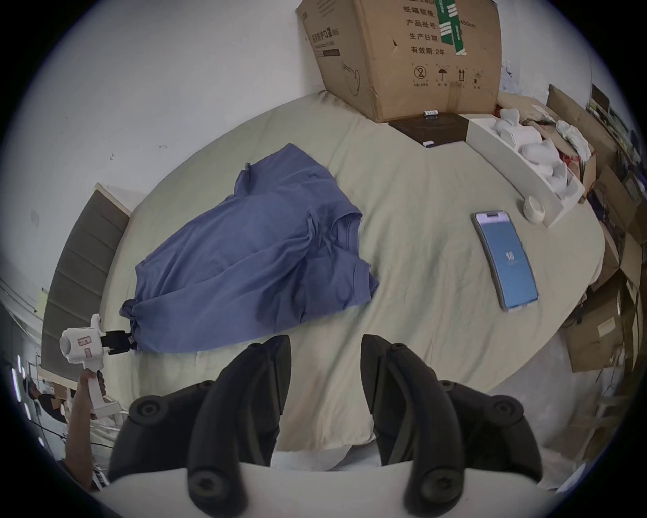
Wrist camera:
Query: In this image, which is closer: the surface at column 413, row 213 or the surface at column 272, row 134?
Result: surface at column 413, row 213
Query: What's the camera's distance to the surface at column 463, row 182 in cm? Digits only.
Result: 27.2
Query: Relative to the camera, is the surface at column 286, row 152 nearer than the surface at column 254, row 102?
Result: Yes
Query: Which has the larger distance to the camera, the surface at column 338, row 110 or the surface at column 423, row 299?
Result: surface at column 338, row 110
